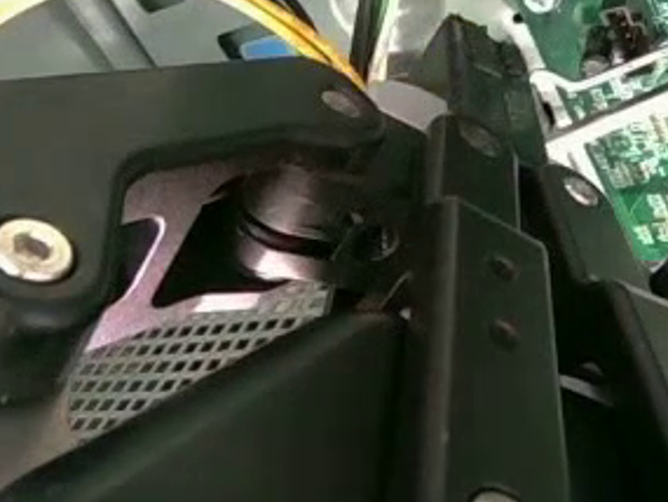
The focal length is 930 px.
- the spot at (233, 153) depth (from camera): 104 mm
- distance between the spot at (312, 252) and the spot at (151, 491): 58 mm
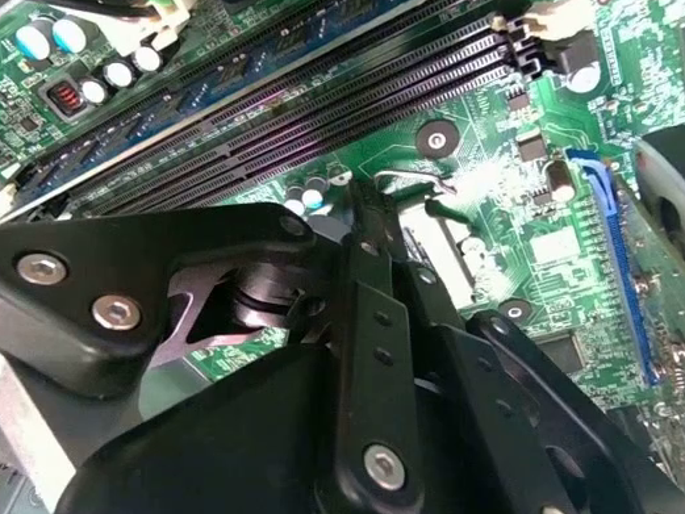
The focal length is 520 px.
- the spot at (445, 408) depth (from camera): 88 mm
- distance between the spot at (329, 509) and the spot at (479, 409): 31 mm
